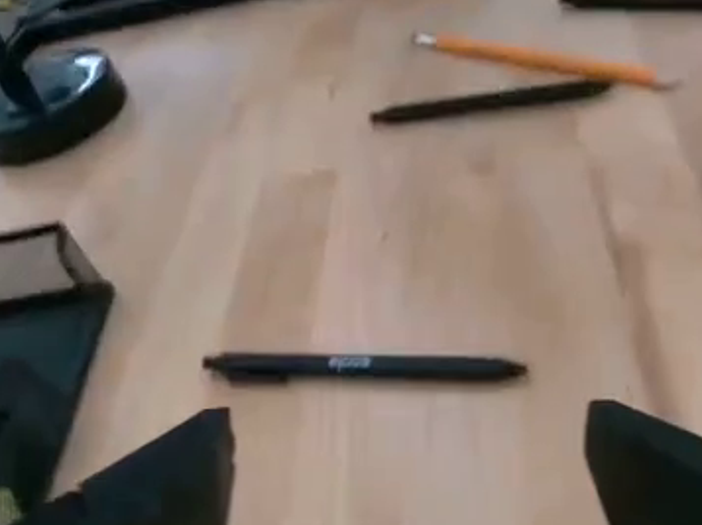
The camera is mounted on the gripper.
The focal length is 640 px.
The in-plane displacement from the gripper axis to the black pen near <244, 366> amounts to 58mm left and 68mm down.
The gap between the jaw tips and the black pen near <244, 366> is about 192mm.
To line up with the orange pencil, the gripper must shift right.
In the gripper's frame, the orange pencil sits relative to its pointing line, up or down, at 75mm up.
